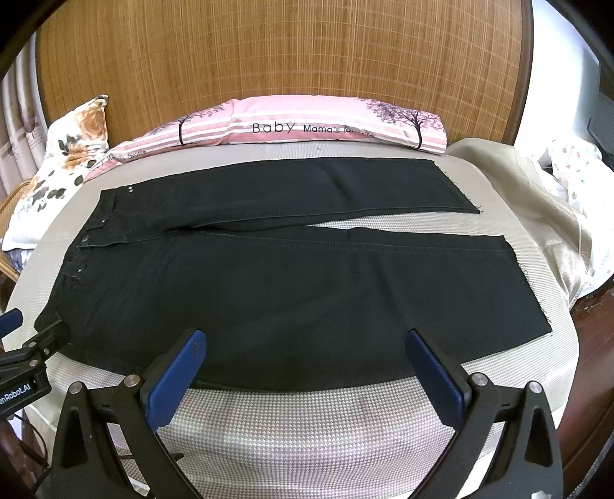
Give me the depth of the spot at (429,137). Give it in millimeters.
about 468 mm
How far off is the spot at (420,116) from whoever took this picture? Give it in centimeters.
about 47.6 cm
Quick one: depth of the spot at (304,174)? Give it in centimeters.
about 39.6 cm
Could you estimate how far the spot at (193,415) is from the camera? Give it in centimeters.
about 15.3 cm
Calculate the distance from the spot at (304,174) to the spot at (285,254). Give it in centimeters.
about 18.8 cm
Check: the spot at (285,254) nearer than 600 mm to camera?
yes
